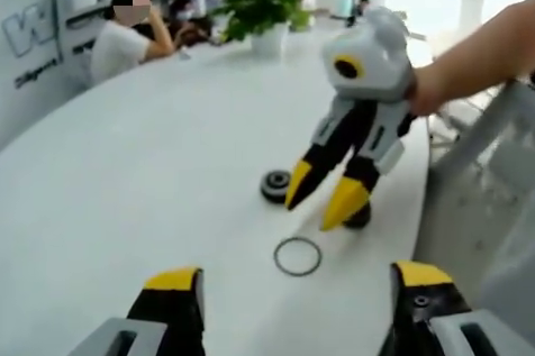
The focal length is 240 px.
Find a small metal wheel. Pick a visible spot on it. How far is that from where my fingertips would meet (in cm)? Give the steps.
Where the fingertips would meet: pixel (299, 270), depth ≈ 11.6 cm
Small metal wheel: pixel (274, 184), depth ≈ 26.8 cm
Forward = object depth - fingertip depth = 26.8 - 11.6 = 15.2 cm
Right of the fingertips ≈ -2.3 cm
Down from the fingertips ≈ -2.9 cm
Straight-line distance = sqrt(forward^2 + right^2 + down^2) = sqrt(15.2^2 + (-2.3)^2 + (-2.9)^2) = 15.6 cm
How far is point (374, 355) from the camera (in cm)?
13.7
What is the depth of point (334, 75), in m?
0.21
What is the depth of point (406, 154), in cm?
35.0
